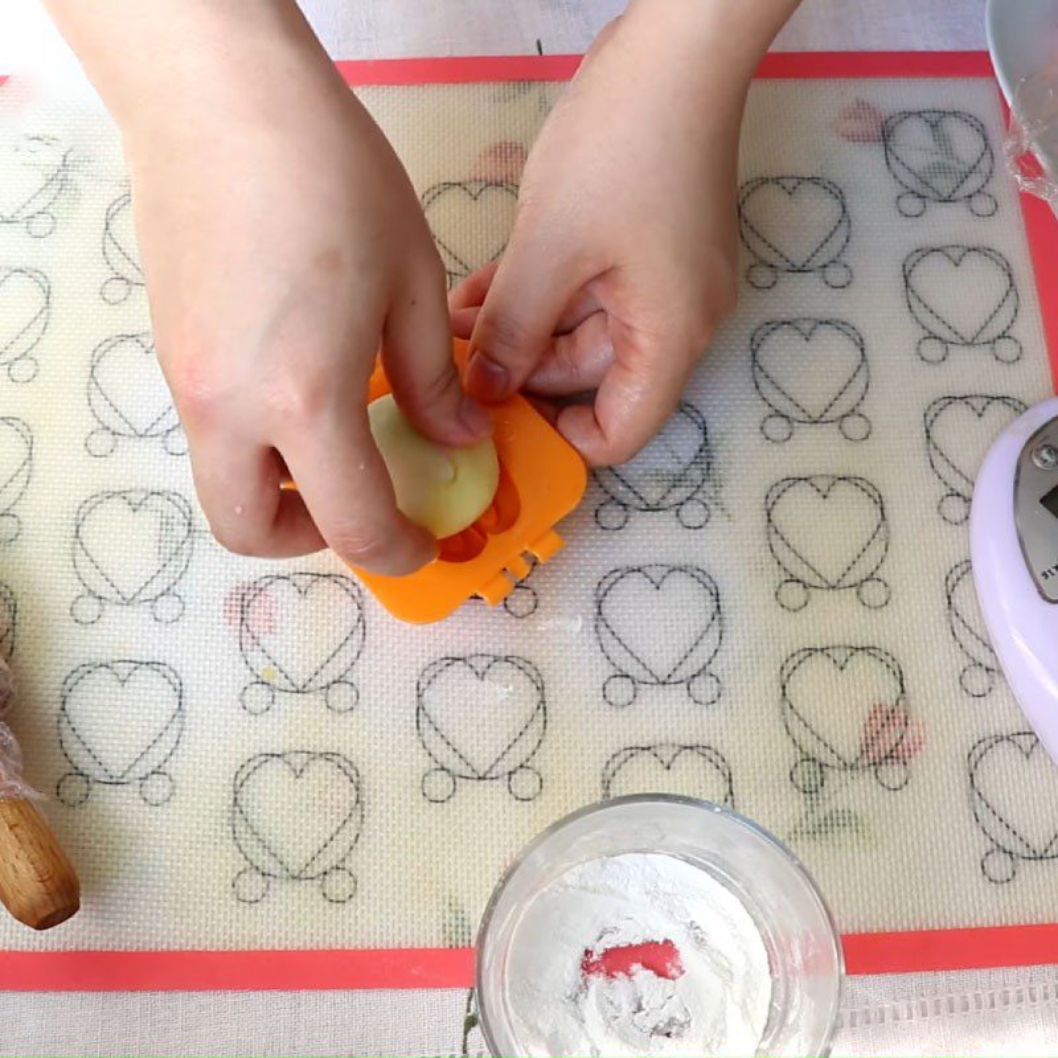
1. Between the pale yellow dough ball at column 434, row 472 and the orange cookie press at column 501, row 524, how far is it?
3.7 cm
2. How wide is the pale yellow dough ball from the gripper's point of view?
4.3 cm
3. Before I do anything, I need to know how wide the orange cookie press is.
7.0 cm
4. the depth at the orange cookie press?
51.2 cm
